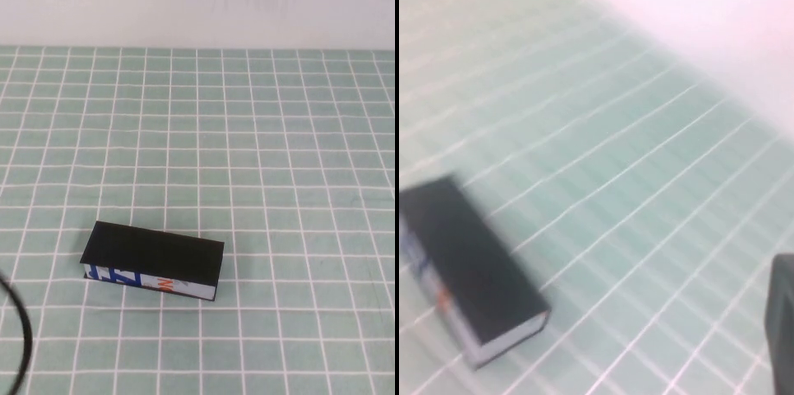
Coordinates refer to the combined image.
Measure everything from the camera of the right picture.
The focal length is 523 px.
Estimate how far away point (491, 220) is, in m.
0.531
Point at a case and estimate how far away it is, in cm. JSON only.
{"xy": [469, 260], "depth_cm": 43.7}
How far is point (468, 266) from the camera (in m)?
0.433
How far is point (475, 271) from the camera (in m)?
0.431
